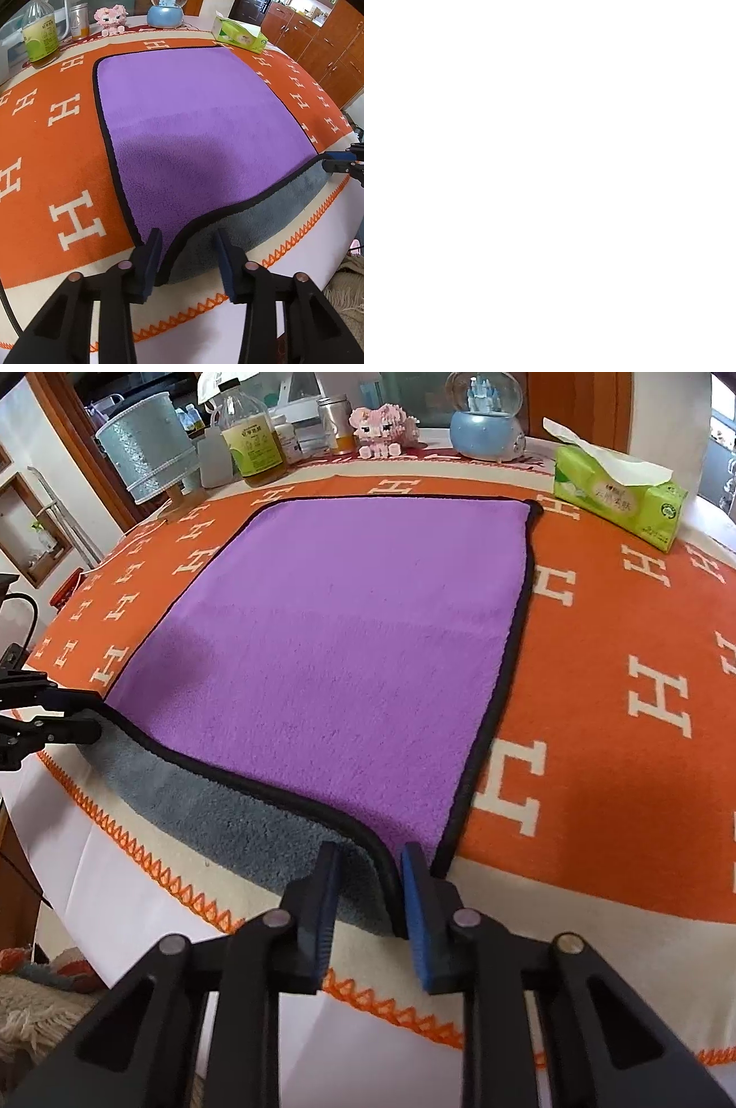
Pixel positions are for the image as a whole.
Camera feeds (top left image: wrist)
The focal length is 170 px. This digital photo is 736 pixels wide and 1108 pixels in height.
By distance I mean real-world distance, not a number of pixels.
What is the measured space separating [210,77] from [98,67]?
0.578 feet

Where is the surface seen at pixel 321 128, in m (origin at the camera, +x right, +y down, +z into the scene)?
(0.296, -0.120, 0.264)

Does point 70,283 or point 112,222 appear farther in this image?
point 112,222

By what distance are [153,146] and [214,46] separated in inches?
11.85

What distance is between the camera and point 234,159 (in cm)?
17.6

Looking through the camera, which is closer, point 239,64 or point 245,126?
point 245,126

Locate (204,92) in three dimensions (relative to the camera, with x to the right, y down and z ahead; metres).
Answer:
(0.030, -0.123, 0.212)

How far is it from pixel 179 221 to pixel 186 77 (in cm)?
20.2

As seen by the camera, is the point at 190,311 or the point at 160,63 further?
the point at 160,63

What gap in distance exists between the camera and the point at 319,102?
323mm

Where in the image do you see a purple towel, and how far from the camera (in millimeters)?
(195, 118), 189 millimeters

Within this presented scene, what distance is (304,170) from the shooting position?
0.179m

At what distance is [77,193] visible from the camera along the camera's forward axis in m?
0.138

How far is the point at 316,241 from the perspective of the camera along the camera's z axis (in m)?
0.161

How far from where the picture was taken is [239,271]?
0.070 m

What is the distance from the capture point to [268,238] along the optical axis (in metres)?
0.147

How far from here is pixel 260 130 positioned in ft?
0.670

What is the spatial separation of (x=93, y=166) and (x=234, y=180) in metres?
0.139
